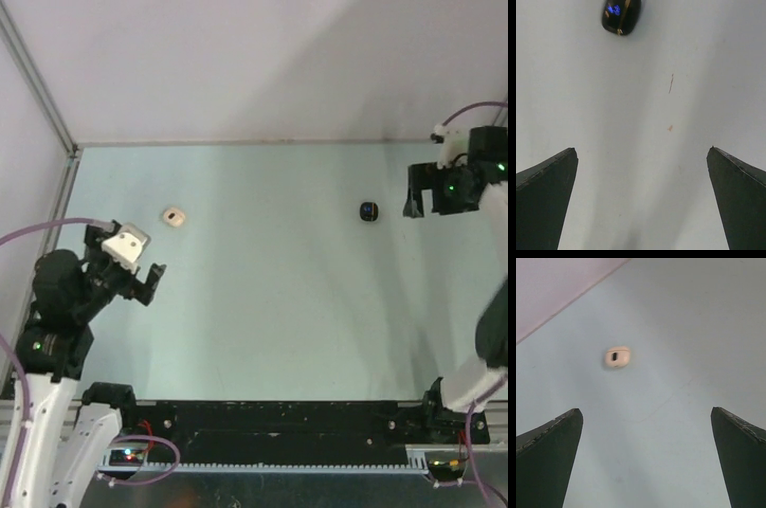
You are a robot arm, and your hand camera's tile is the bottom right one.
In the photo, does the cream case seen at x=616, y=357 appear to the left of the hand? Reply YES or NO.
YES
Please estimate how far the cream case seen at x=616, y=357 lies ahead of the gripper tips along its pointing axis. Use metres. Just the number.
0.264
